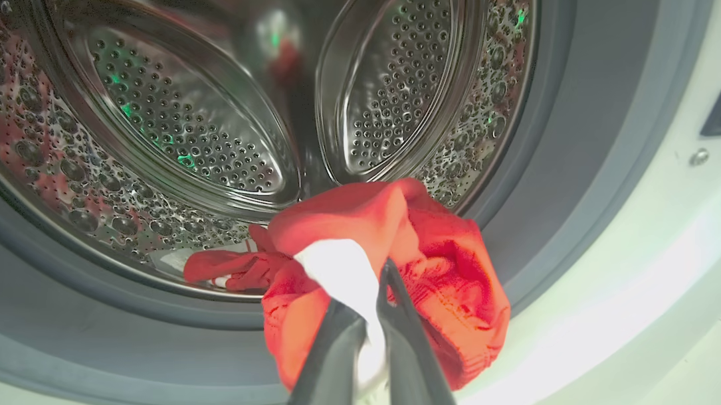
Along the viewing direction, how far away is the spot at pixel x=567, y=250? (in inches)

6.2 in

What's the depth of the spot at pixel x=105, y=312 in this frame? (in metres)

0.178 m

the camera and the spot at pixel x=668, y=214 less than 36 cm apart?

Yes

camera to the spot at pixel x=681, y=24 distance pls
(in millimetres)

94 mm

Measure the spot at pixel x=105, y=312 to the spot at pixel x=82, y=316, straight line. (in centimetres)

1.1 cm

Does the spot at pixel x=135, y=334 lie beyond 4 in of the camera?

Yes

